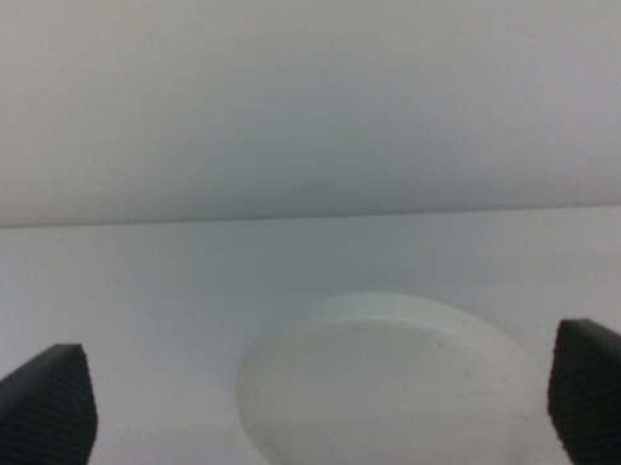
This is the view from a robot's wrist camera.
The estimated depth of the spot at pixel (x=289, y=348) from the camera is 16 inches.
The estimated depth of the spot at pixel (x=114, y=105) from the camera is 22 inches.
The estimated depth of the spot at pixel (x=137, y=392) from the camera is 14 inches.
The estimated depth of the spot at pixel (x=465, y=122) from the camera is 24 inches.
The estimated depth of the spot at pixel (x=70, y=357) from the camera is 4 inches.
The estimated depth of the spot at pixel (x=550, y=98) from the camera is 24 inches.
